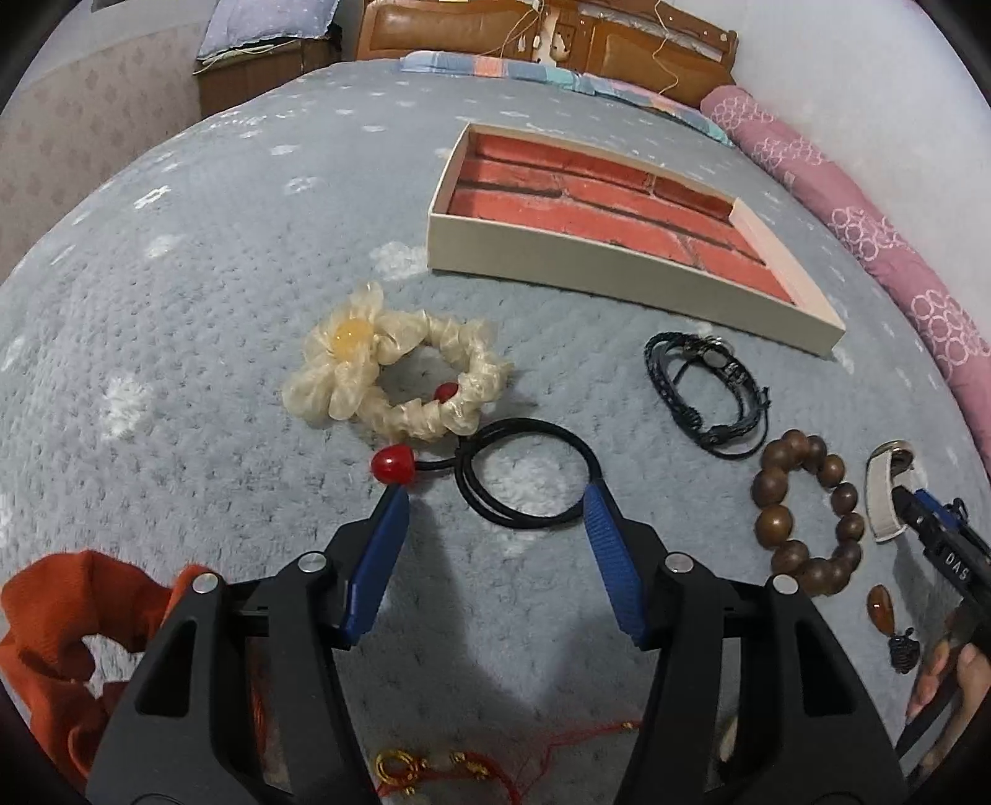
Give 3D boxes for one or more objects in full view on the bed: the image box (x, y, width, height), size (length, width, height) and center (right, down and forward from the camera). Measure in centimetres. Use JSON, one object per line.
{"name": "cream flower scrunchie", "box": [282, 282, 231, 159], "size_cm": [8.7, 5.4, 2.5], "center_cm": [-4.0, -1.4, 14.5]}

